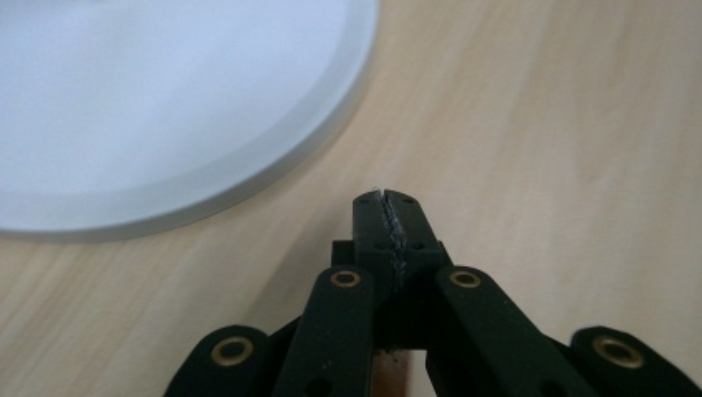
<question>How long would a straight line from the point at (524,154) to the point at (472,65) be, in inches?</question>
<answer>About 1.8 in, straight-line.</answer>
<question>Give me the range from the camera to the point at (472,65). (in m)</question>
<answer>Around 0.159 m.</answer>
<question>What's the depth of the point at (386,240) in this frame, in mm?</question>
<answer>It's 81 mm away.</answer>
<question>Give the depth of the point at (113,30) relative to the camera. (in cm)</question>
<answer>The point at (113,30) sits about 13.6 cm away.</answer>
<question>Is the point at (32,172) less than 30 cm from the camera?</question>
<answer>yes</answer>
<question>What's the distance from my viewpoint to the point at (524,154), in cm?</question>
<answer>It's 14.6 cm away.</answer>
